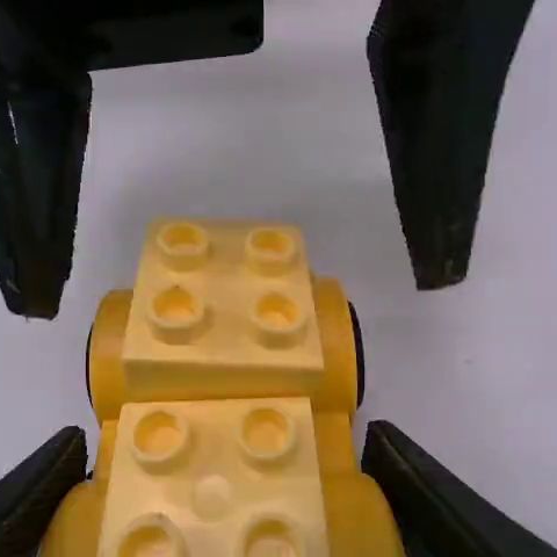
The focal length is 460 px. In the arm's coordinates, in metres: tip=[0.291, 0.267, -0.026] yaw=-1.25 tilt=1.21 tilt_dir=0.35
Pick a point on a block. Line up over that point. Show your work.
Block: at (215, 478)
Going straight down, the gripper lands at: (231, 450)
Gap right in the image ≈ -0.001 m
Gap up in the image ≈ -0.015 m
Image right, in the arm's axes = (cos(yaw), sin(yaw)) = (cos(-1.25), sin(-1.25)) = (0.315, -0.949)
Image up, in the arm's axes = (-sin(yaw), cos(yaw)) = (0.949, 0.315)
Move = gap right × image right + gap up × image up = -0.001 × (0.315, -0.949) + (-0.015) × (0.949, 0.315) = (-0.015, -0.004) m
Target = tip + move = (0.291, 0.267) + (-0.015, -0.004) = (0.276, 0.263) m
Length of the move = √((-0.015)² + (-0.004)²) = 0.016 m
Lined up before the move (within 0.02 m)? 0.016 < 0.02, so yes
